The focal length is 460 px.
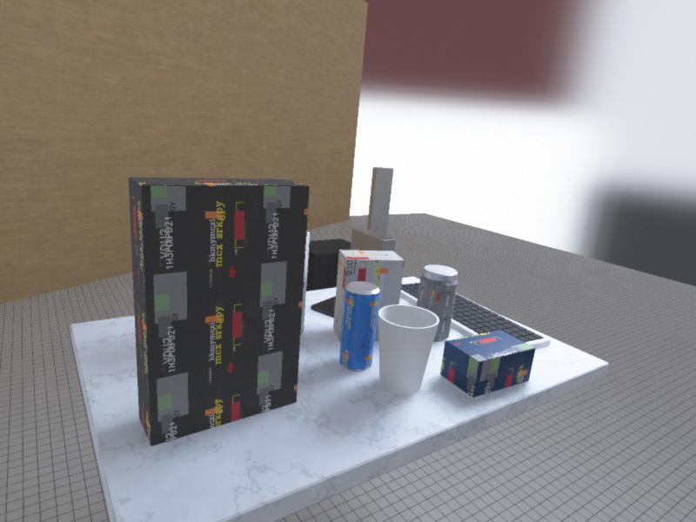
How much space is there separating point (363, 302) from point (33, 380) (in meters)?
1.827

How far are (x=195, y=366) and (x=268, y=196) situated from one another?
21.1 cm

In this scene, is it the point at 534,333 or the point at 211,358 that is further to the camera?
the point at 534,333

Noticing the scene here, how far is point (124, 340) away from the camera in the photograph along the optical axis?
2.483 feet

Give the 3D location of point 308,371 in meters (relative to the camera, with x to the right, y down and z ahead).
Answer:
(-0.061, 0.170, 0.712)

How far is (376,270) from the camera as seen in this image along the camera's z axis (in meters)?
0.795

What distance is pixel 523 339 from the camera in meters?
0.853

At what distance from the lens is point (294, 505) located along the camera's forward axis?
0.480 meters

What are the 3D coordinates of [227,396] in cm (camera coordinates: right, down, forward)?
(-14.6, 16.4, 56.0)

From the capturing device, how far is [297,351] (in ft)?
1.980

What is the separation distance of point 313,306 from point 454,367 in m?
0.345

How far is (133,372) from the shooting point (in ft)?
2.183

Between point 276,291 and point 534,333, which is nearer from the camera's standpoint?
point 276,291

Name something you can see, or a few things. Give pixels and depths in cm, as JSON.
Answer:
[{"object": "box", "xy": [216, 298], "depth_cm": 51.7}, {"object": "cup", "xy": [404, 346], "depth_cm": 63.7}, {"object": "jar", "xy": [438, 296], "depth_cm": 82.2}]

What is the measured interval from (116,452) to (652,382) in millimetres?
2579

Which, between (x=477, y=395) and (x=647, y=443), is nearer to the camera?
(x=477, y=395)

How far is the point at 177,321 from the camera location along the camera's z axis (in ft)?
1.633

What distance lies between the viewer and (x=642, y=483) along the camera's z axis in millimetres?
1598
